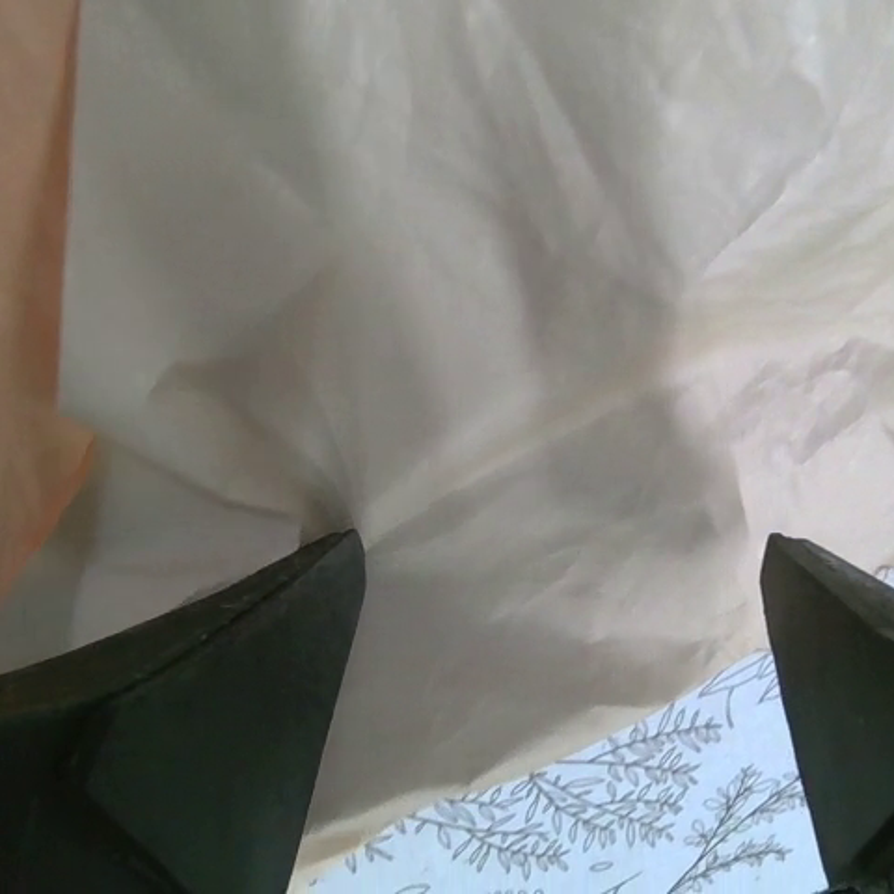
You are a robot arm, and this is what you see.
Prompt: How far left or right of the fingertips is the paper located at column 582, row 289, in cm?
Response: right: 0.5 centimeters

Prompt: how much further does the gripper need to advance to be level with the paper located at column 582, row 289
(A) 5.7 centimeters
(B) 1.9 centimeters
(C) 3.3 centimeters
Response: (C) 3.3 centimeters

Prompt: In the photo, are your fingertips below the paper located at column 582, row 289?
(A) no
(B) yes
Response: (B) yes

